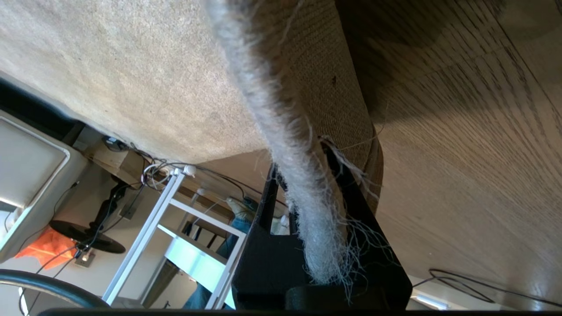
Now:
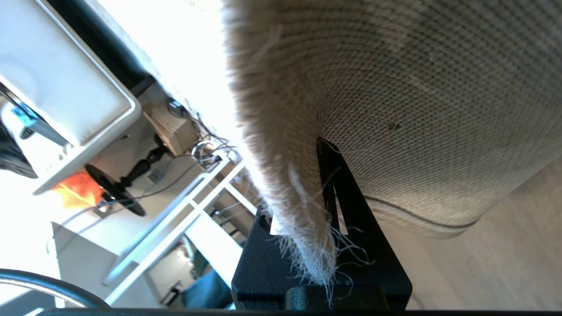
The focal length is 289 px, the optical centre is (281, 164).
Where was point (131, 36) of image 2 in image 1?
[38, 91]
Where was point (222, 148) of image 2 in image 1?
[167, 167]
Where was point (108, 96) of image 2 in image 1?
[40, 152]
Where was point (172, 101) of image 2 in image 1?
[107, 138]
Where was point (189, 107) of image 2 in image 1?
[122, 139]
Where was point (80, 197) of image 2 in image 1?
[55, 254]
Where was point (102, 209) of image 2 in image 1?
[84, 258]
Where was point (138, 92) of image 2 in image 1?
[71, 139]
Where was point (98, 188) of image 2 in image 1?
[70, 241]
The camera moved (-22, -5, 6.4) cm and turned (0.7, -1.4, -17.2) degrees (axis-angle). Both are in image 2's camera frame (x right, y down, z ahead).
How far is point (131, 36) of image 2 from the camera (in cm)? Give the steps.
Match in image 1: (38, 91)
Lens distortion: small
Without the rotation = (38, 91) rotated by (-0.7, 1.4, 17.2) degrees = (82, 30)
Shift in x = 82 − 131 = -49 px
Pixels from centre = 82 − 281 = -199 px
Depth = (focal length × move right − pixels from centre × move ahead) / shift = (289 × (-22) − (-199) × 6.4) / (-49) = (-6358 − (-1273.6)) / (-49) = -5084.4 / (-49) = 103.8 cm
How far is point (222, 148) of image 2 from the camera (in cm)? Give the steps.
Match in image 1: (167, 167)
Lens distortion: small
Without the rotation = (167, 167) rotated by (-0.7, 1.4, 17.2) degrees = (179, 138)
Shift in x = 179 − 222 = -43 px
Pixels from centre = 179 − 281 = -102 px
Depth = (focal length × move right − pixels from centre × move ahead) / shift = (289 × (-22) − (-102) × 6.4) / (-43) = (-6358 − (-652.8)) / (-43) = -5705.2 / (-43) = 132.7 cm
